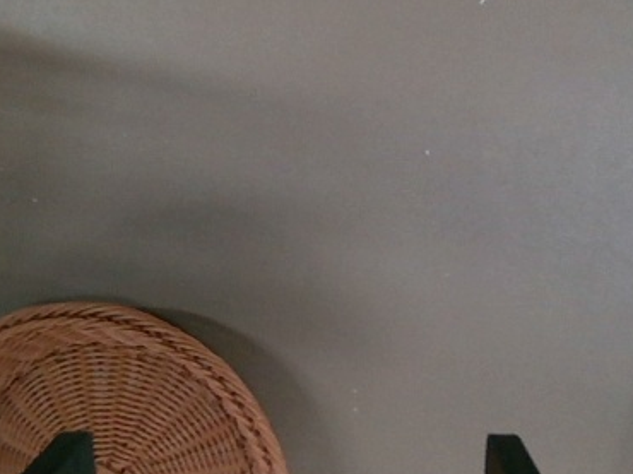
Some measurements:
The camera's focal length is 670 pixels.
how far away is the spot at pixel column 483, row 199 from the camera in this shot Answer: ~18.6 in
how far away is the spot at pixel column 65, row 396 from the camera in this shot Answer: ~20.1 in
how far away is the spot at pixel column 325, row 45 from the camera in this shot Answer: ~18.9 in
